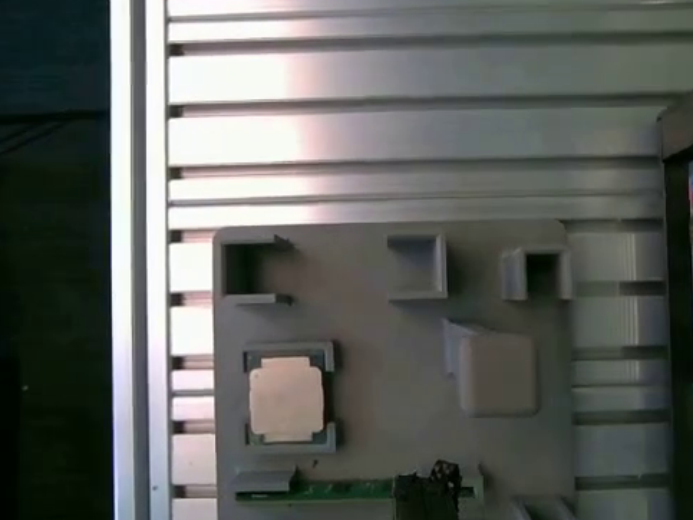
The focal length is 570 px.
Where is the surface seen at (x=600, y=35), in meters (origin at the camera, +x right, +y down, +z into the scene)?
(0.160, -0.142, 0.350)

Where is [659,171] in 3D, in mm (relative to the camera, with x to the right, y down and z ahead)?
(195, -55, 342)

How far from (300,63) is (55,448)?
115.7 cm

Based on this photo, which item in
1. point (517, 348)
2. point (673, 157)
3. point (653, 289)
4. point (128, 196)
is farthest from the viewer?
point (128, 196)

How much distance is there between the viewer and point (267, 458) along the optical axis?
1.132 feet

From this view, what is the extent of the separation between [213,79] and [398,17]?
12.4cm

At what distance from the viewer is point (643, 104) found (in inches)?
13.65

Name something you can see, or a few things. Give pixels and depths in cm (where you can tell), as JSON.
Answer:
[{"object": "cpu", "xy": [284, 400], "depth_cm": 33.3}, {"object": "green memory strip", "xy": [346, 491], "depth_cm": 32.6}, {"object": "grey tray", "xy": [388, 298]}]

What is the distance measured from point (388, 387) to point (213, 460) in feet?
0.389

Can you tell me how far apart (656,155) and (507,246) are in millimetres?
111

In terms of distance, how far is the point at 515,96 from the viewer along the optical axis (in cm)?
35.4

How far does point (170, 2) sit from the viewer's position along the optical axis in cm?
37.6

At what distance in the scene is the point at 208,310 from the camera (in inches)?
14.23

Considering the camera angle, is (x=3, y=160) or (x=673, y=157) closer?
(x=673, y=157)

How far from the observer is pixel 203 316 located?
36.2cm

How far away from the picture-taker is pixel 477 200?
0.352m

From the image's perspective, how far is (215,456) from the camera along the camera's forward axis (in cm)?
35.5

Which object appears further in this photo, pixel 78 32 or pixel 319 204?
pixel 78 32
